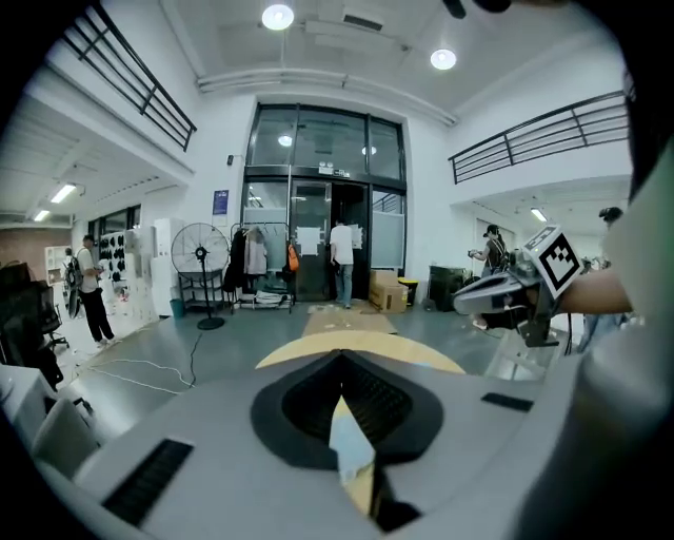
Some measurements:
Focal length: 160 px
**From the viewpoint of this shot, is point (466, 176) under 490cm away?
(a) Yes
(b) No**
a

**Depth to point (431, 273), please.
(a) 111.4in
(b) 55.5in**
a

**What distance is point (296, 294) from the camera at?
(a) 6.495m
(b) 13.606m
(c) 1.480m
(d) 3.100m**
d

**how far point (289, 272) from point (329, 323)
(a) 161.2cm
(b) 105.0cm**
b

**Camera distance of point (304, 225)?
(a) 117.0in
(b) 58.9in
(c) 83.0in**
a

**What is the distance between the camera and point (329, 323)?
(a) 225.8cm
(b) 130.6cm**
a

